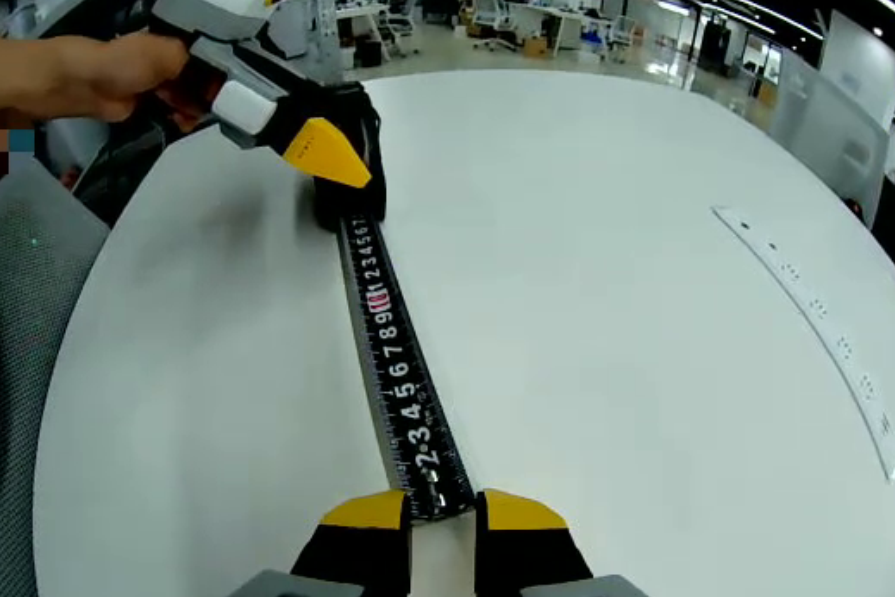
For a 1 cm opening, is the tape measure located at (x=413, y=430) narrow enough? no
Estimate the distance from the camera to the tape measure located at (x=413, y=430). 13 cm
